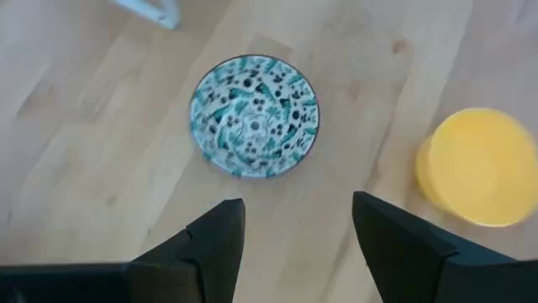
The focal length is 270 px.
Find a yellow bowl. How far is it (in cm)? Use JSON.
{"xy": [477, 162], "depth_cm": 31.0}
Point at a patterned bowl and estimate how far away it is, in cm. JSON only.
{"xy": [255, 113], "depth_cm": 29.6}
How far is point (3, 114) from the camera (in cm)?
28.6
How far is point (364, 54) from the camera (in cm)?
33.1
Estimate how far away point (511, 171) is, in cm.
29.1
